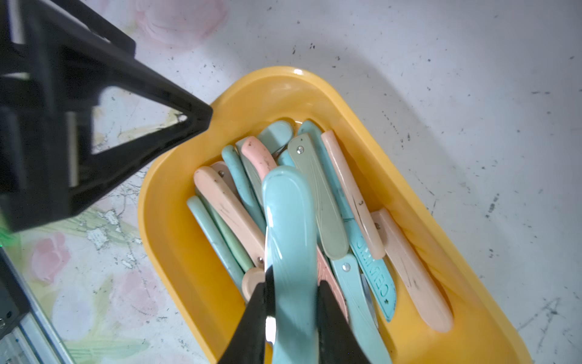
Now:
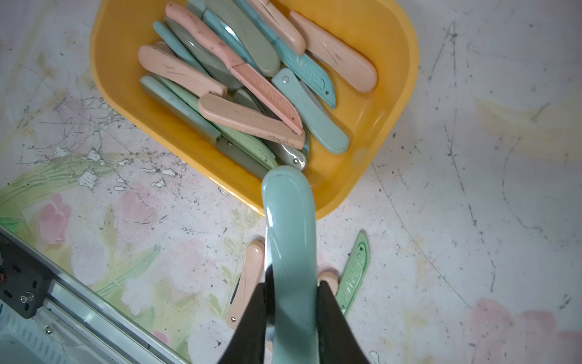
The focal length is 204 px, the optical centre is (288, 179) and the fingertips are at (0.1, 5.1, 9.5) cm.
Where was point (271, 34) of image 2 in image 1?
[347, 210]
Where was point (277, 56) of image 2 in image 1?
[347, 238]
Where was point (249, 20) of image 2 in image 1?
[330, 191]
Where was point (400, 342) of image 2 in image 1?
out of view
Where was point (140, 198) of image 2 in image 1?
[146, 285]
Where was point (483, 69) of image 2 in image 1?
out of view
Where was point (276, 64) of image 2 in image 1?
[344, 249]
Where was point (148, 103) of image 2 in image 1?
[184, 233]
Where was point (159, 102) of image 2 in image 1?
[200, 236]
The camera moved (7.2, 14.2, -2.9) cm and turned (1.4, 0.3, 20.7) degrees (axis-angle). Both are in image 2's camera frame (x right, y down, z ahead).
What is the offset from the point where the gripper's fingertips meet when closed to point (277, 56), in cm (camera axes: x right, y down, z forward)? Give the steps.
In image 1: (347, 238)
Lens distortion: small
Without the rotation = (347, 238) rotated by (-1.4, -0.3, -20.7) degrees = (364, 219)
Parallax in y = 219 − 56 = 163 px
Pixels from centre = 219 − 179 = 40 px
Depth = (focal length × move down − pixels from centre × move ahead) ÷ parallax = (204 × 14.2 − 40 × (-2.9)) ÷ 163 = (2896.8 − (-116)) ÷ 163 = 3012.8 ÷ 163 = 18.5 cm
Right of the camera ≈ -0.9 cm
Down from the camera ≈ -10.4 cm
Offset = (right, down, depth) − fingertips = (-0.9, -10.4, 18.5) − (0.1, 5.1, 9.5) = (-1.0, -15.5, 9.0) cm
Between the fingers? no
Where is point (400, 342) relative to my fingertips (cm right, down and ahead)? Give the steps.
In image 1: out of view, so can't triangulate
Depth by eye ≈ 20.9 cm
Right of the camera ≈ 11.6 cm
Down from the camera ≈ 15.7 cm
Offset = (right, down, depth) − fingertips = (11.6, 15.7, 20.9) − (0.1, 5.1, 9.5) = (11.5, 10.6, 11.4) cm
Between the fingers? no
